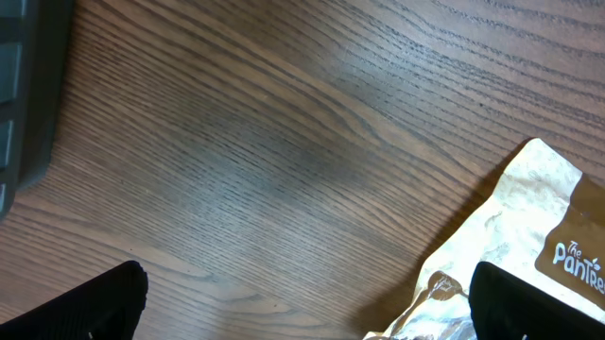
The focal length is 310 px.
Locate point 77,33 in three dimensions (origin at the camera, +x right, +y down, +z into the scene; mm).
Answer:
(-126, -77, 169)

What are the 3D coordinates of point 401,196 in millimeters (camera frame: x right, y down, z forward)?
(63, 17, 201)

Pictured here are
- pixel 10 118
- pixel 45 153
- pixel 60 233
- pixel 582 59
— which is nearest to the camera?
pixel 10 118

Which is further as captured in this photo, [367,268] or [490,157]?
[367,268]

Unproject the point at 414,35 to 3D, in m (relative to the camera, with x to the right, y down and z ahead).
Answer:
(0.059, -0.072, 0.163)

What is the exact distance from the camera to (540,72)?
0.167m

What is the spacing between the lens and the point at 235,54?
0.558 feet

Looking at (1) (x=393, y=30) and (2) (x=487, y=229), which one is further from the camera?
(2) (x=487, y=229)

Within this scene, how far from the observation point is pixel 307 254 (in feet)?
0.729

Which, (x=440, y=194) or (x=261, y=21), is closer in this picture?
(x=261, y=21)

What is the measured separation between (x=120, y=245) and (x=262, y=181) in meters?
0.122

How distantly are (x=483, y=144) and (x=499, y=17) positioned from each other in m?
0.070

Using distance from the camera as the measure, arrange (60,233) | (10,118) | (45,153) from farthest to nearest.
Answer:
(60,233), (45,153), (10,118)

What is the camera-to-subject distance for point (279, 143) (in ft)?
0.622

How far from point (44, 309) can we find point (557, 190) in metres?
0.242

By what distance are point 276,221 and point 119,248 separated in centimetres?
12.2

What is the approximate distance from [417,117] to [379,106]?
0.077 ft

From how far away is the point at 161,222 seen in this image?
0.711 feet

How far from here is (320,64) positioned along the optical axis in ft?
0.559

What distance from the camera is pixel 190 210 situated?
21.1 centimetres

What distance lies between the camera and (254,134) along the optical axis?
7.40 inches

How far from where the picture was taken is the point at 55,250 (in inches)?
9.09

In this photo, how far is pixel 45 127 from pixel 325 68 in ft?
0.548
